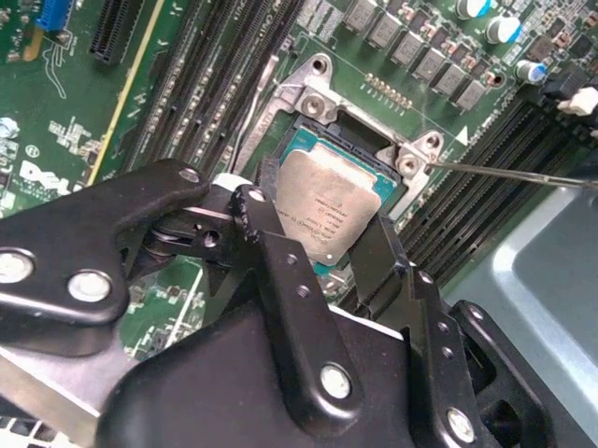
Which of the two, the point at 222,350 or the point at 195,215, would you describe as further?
the point at 195,215

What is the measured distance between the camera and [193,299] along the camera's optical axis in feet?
0.63

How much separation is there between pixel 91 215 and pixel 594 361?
0.16m

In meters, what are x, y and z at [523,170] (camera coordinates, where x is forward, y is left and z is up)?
(0.161, -0.099, 0.023)

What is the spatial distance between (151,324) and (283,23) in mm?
161

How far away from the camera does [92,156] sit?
0.500ft

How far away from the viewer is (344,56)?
0.450ft

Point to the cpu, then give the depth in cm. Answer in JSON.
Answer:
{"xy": [332, 208], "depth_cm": 14.6}

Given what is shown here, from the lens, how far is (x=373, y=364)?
78mm

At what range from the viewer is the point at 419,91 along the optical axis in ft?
0.47

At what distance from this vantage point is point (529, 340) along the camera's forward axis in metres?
0.15

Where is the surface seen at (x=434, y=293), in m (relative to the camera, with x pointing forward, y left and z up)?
(0.116, -0.043, -0.022)

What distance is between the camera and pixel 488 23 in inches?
5.19

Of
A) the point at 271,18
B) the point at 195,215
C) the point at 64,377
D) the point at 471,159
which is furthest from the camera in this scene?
the point at 471,159

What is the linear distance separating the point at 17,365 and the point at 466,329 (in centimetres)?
10.5

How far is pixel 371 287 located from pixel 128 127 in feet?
0.36

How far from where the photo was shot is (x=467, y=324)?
0.351ft

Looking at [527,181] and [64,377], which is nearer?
[64,377]
